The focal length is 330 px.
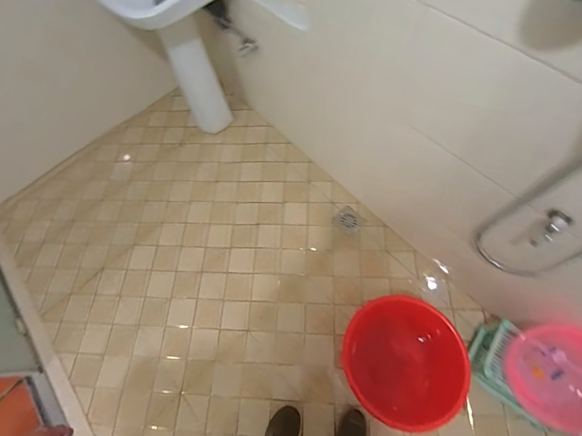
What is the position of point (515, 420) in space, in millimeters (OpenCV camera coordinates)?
(732, 659, 1138)

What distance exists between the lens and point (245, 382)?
1205 millimetres

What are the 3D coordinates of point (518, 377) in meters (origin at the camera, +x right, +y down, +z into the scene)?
(0.662, 0.460, 1.005)

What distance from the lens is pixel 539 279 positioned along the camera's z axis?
108.8 cm

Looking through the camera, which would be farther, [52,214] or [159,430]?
[52,214]

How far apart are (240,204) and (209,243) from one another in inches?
8.41

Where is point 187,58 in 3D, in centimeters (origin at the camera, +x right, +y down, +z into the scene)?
(-43.4, -67.3, 132.8)

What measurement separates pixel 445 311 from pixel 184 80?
1.410 m

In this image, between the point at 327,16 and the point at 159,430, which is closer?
the point at 327,16

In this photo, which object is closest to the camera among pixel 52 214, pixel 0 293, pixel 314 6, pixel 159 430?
pixel 314 6

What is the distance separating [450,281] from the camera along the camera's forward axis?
51.13 inches

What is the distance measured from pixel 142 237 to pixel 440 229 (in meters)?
1.231

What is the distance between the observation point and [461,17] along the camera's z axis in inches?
34.17

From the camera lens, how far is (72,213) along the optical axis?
146.1cm

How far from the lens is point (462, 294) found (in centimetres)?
127.4

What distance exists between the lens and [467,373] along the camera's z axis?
882mm

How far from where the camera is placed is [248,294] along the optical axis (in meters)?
1.301

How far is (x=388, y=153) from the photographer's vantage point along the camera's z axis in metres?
1.346

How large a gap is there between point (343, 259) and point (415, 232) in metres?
0.342

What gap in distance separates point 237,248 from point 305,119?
0.616 meters

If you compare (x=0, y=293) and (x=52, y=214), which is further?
(x=52, y=214)

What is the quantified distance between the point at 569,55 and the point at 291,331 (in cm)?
109.5

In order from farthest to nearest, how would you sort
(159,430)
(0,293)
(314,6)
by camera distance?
1. (0,293)
2. (159,430)
3. (314,6)
